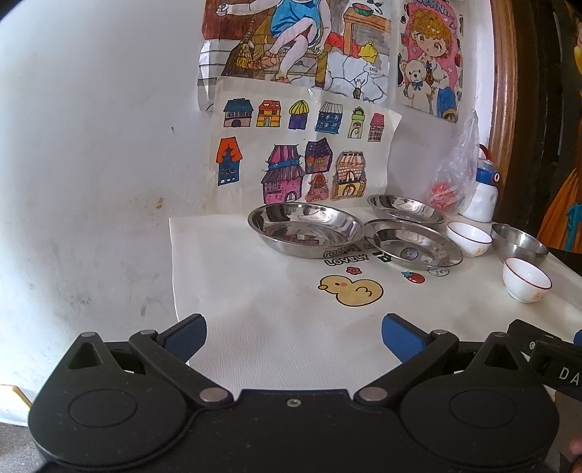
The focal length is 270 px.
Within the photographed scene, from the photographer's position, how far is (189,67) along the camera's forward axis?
336 mm

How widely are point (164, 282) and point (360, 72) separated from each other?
1.858 ft

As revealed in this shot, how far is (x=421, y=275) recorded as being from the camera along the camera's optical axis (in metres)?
0.339

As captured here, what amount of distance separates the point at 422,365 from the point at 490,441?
0.117 ft

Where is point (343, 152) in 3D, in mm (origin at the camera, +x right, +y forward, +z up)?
(101, 516, 198)

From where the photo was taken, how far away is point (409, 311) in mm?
269

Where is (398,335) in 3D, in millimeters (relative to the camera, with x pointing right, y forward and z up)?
(51, 120, -41)

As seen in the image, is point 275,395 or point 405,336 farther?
point 405,336

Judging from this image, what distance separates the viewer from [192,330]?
0.118 meters

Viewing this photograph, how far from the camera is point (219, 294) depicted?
0.272 meters

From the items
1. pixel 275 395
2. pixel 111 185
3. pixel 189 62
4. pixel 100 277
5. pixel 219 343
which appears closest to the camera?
pixel 275 395

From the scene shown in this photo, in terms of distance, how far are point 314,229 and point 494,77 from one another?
73.3 cm

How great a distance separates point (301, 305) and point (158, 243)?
1.027 feet

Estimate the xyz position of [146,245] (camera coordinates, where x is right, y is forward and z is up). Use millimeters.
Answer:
(-262, 438, 10)

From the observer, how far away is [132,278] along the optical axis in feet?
1.481

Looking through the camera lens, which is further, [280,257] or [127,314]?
[127,314]

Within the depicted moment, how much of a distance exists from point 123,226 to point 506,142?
3.082 feet

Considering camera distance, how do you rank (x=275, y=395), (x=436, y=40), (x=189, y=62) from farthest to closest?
(x=436, y=40) > (x=189, y=62) > (x=275, y=395)

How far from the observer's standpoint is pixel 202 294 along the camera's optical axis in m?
0.270

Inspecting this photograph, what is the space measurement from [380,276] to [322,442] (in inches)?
12.04

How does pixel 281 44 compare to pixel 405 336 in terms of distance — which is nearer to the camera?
pixel 405 336

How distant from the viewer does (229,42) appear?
0.334 metres

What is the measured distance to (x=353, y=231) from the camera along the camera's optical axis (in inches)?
15.40
